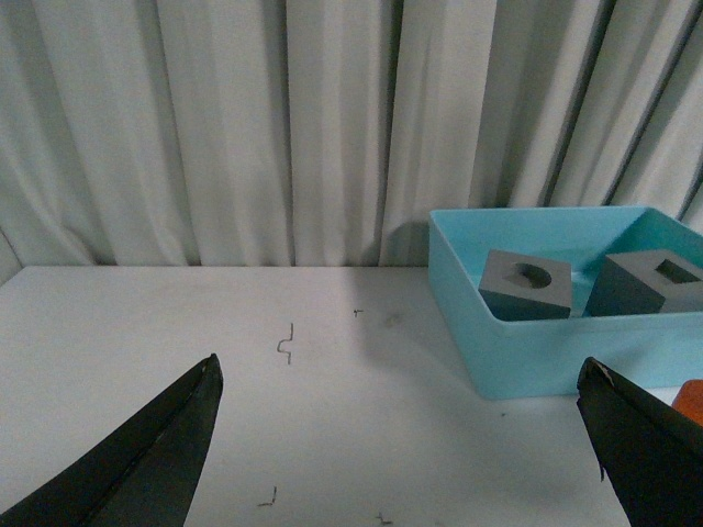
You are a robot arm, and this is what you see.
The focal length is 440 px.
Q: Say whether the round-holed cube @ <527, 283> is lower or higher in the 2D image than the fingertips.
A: higher
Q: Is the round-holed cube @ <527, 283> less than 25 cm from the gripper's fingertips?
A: nope
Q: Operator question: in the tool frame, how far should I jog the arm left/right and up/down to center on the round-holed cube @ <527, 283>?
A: right: 18.4 cm, down: 18.1 cm
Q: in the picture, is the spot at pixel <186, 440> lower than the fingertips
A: yep
